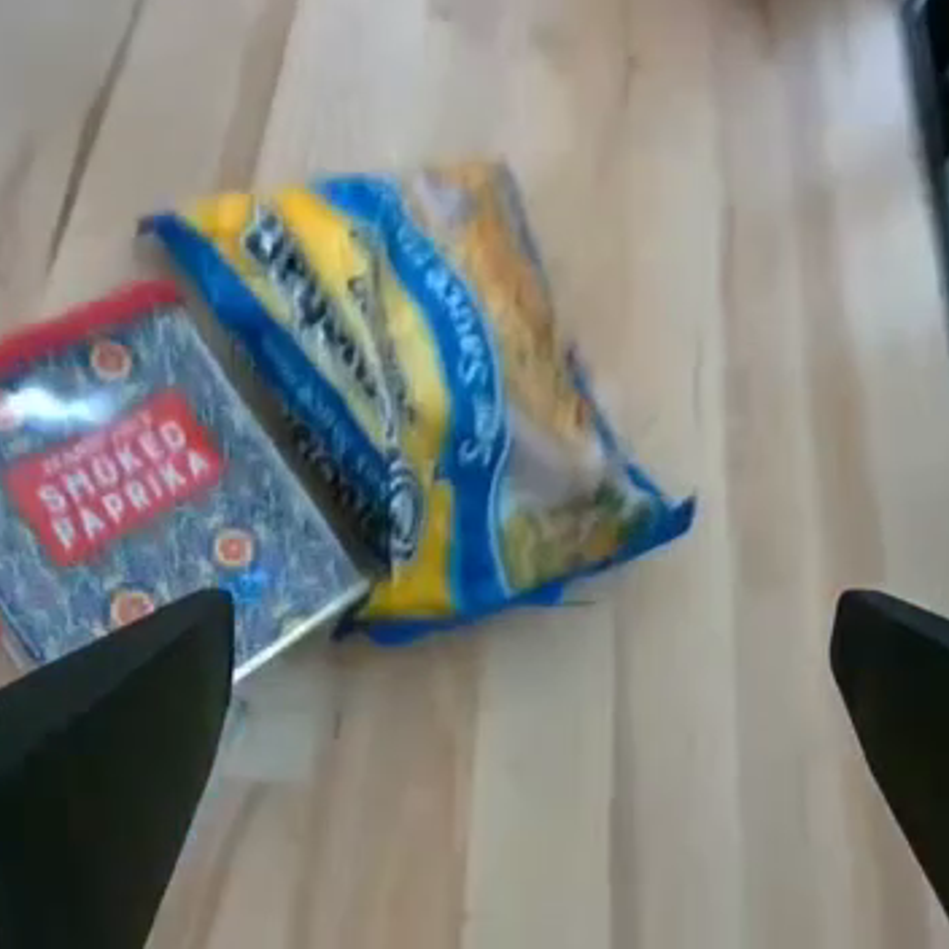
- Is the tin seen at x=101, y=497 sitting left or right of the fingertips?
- Left.
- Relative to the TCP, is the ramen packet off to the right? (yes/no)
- No.
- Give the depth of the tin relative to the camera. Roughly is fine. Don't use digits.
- One hundred sixty-six millimetres.
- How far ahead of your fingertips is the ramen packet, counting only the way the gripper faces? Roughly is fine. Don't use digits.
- One hundred twenty-three millimetres.
